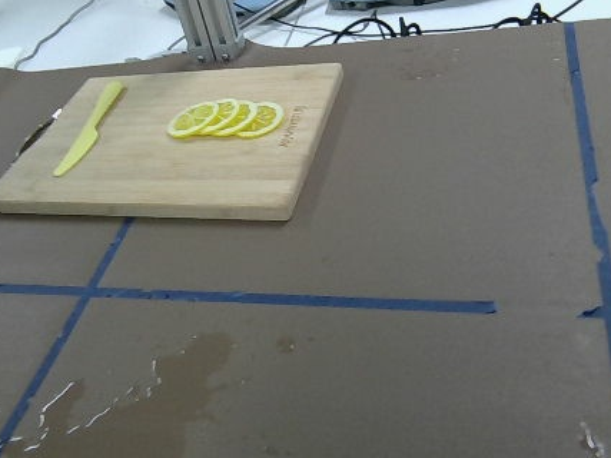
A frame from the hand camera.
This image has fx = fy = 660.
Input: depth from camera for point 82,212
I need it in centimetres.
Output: Looks like 62.5 centimetres.
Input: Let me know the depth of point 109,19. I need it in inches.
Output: 50.4 inches.
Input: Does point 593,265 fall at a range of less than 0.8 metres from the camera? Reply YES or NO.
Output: YES.
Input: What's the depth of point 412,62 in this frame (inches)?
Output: 28.4 inches.
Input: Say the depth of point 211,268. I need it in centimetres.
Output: 54.3 centimetres or so.
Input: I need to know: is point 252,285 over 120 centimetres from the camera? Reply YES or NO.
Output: NO.
